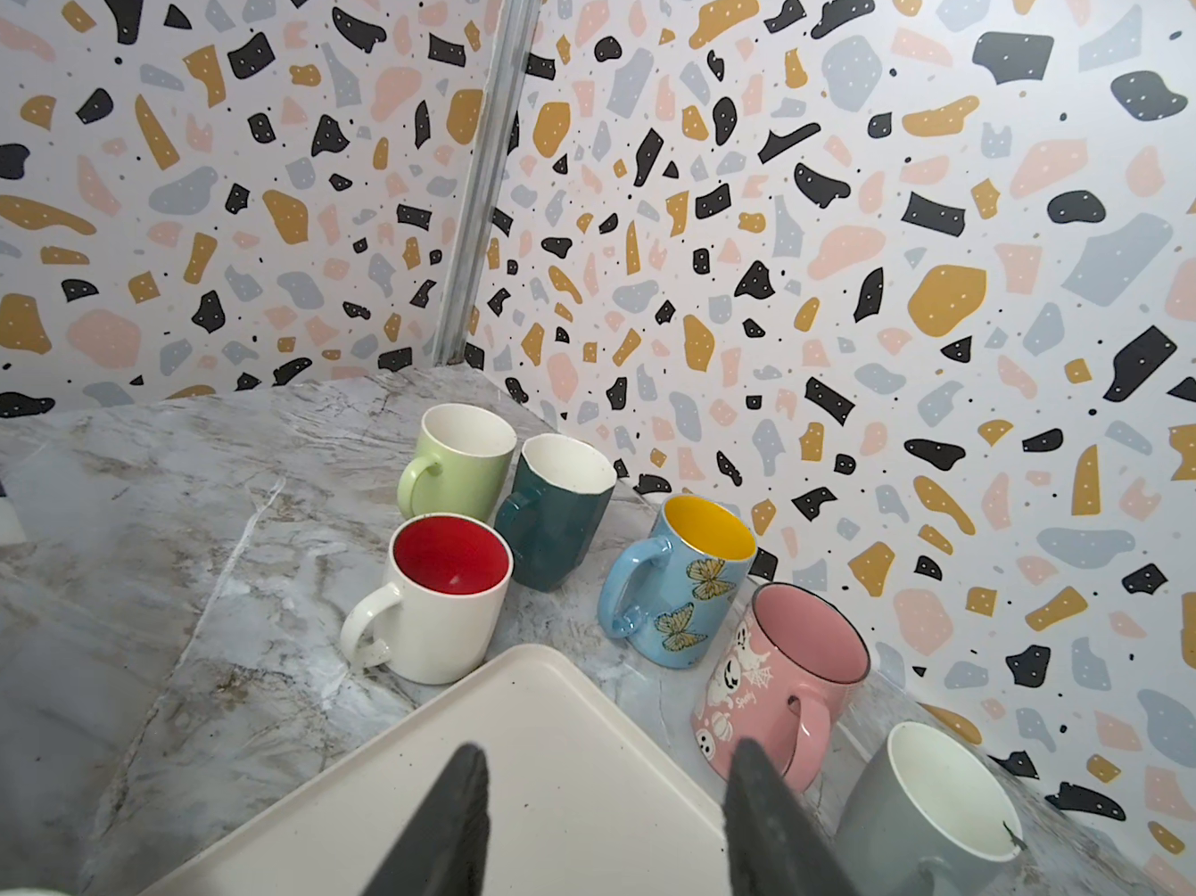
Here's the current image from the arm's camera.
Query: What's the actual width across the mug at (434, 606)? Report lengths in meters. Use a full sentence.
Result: The real width of the mug at (434, 606) is roughly 0.077 m.
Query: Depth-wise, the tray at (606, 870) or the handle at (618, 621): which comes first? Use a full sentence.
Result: Depth-wise, of the tray at (606, 870) and the handle at (618, 621), the nearer is the tray.
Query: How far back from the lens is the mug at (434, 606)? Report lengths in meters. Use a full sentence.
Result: The depth at the mug at (434, 606) is 0.384 m.
